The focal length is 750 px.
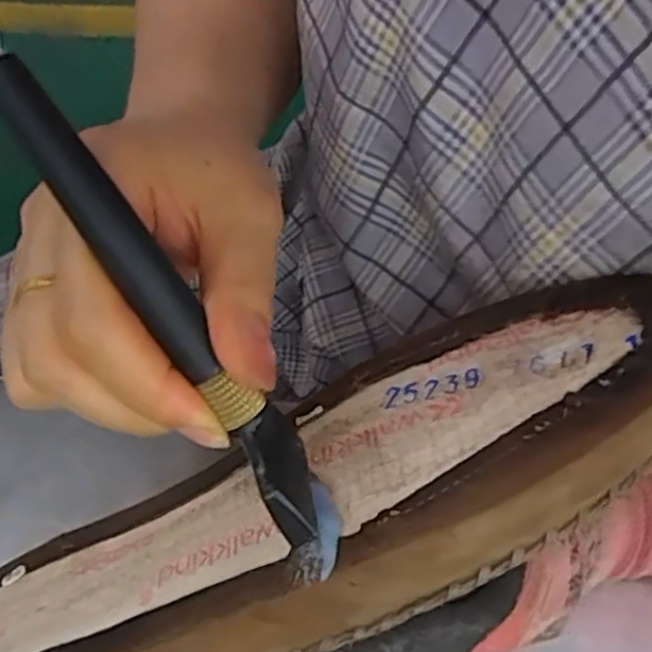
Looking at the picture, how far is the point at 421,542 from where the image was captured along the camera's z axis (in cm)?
18.5

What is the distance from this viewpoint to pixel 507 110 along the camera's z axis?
254 mm

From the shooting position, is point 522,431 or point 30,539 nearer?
point 522,431

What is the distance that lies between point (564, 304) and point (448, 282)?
3.42 inches

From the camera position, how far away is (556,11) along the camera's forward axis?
0.769 ft

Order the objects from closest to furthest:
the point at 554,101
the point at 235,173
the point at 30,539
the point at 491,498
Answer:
the point at 491,498 < the point at 235,173 < the point at 554,101 < the point at 30,539

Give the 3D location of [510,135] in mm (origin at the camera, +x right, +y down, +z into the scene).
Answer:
(58, -58, 256)

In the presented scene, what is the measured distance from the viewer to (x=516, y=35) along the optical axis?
0.245m

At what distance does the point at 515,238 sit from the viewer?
26.6cm

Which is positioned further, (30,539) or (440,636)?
(30,539)

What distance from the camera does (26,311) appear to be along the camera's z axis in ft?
0.628

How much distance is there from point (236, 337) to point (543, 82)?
0.423ft

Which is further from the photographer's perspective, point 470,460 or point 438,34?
point 438,34

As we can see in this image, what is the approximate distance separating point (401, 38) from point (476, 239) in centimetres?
7.2

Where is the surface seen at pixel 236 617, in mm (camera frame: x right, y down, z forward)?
(-25, 80, 194)

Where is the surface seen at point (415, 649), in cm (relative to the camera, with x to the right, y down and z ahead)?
(2.5, 9.2, 20.1)

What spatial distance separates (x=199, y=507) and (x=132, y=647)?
52 millimetres

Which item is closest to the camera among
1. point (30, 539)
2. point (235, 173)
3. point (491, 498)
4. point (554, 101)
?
point (491, 498)

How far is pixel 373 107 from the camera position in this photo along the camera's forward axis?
0.290m

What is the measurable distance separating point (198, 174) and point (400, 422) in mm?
92

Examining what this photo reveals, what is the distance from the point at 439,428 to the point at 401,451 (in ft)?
0.042

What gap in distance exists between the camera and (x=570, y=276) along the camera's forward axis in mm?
258

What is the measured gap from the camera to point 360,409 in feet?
0.785
